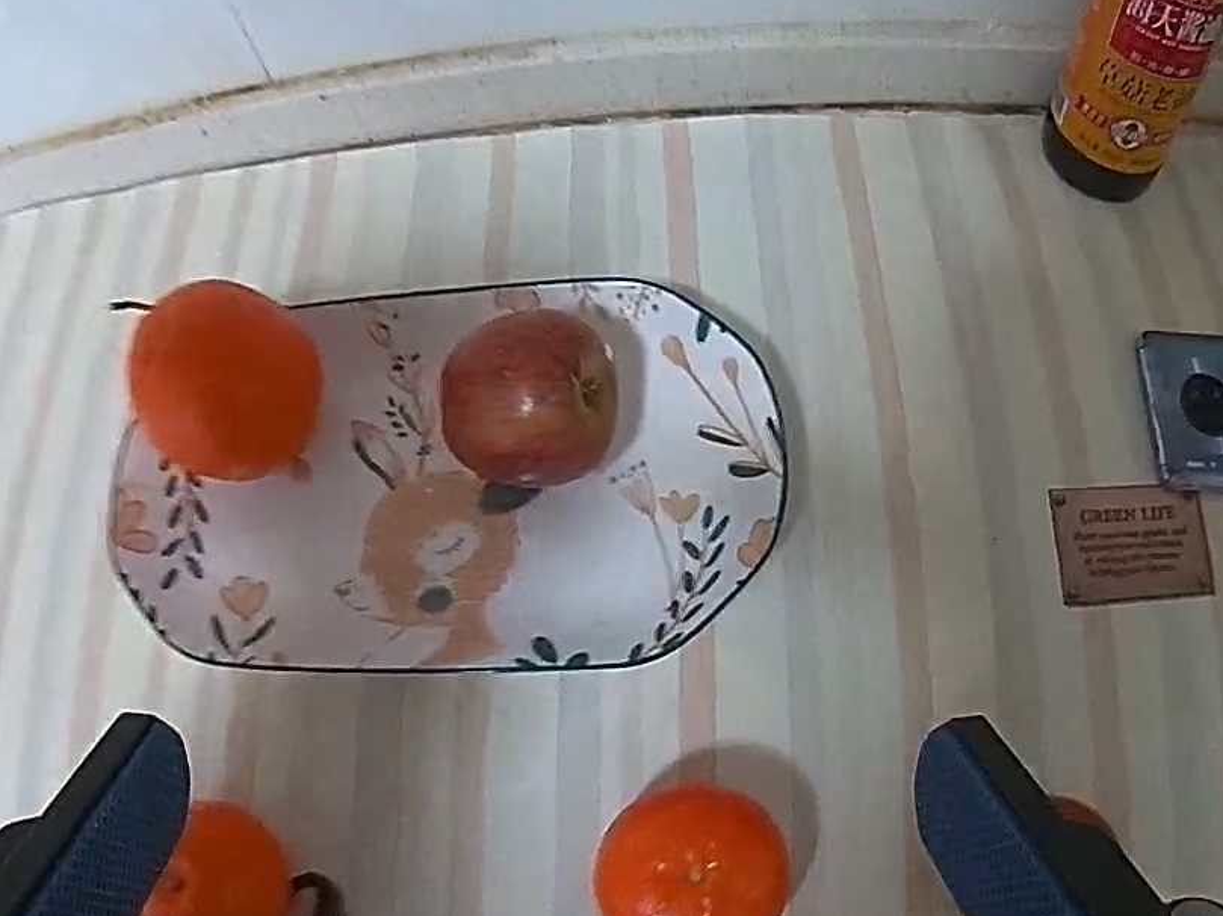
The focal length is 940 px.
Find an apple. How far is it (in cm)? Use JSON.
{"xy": [525, 387], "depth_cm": 32.4}
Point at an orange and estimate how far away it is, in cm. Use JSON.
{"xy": [693, 865], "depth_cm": 27.0}
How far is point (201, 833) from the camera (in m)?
0.303
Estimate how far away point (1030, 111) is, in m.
0.418
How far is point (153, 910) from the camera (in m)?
0.287
